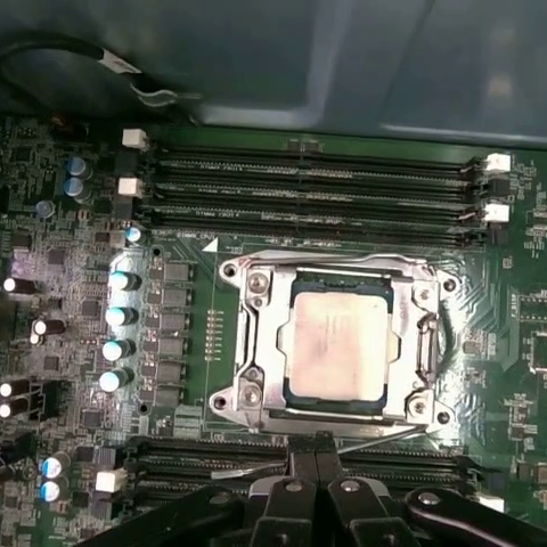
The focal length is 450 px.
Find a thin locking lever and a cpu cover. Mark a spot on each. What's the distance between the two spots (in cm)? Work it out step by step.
Thin locking lever: at (378, 440), depth: about 18.7 cm
Cpu cover: at (416, 325), depth: about 18.7 cm
Gap across the image: about 5.0 cm
Depth gap = 18.7 - 18.7 = 0.0 cm
Straight-line distance = sqrt(gap across the image^2 + depth gap^2) = sqrt(5.0^2 + 0.0^2) = 5.0 cm
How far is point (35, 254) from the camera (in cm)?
19.2
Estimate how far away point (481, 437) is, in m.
0.19
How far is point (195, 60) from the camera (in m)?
0.15
